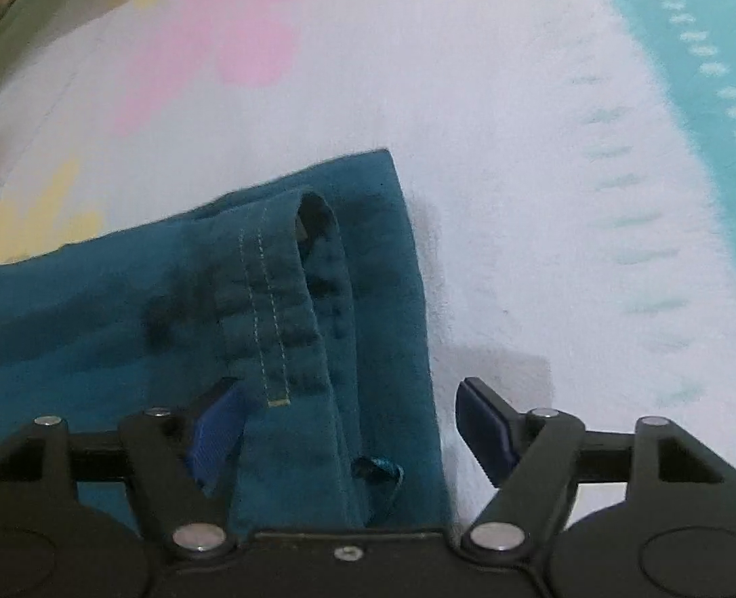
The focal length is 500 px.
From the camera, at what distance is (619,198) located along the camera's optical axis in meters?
0.19

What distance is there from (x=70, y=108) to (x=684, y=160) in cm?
45.9

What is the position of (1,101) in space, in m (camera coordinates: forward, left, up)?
(0.480, 0.466, 0.249)

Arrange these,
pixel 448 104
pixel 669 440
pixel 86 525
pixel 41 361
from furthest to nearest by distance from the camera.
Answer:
1. pixel 448 104
2. pixel 41 361
3. pixel 669 440
4. pixel 86 525

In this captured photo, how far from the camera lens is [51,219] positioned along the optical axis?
0.975 feet

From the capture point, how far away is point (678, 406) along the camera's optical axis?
0.456 feet

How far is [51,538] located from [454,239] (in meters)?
0.18

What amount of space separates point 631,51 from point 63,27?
709 millimetres

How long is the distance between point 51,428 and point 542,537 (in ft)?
0.28

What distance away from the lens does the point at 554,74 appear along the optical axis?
0.23 meters

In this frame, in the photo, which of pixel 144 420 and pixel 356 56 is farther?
pixel 356 56

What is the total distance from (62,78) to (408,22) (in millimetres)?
381

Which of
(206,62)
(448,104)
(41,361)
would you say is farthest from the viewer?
(206,62)

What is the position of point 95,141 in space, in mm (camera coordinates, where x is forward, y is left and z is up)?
(324, 203, 117)

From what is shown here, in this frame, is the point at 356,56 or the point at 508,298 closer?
the point at 508,298

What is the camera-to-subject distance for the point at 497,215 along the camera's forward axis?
0.20m

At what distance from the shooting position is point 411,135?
0.775ft

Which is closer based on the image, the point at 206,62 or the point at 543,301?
the point at 543,301

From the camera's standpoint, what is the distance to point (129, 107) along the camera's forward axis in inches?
13.01

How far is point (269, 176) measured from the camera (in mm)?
252

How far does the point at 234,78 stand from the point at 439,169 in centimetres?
16.8

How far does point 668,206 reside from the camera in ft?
0.58

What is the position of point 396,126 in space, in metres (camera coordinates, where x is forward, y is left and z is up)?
(0.242, -0.015, 0.086)
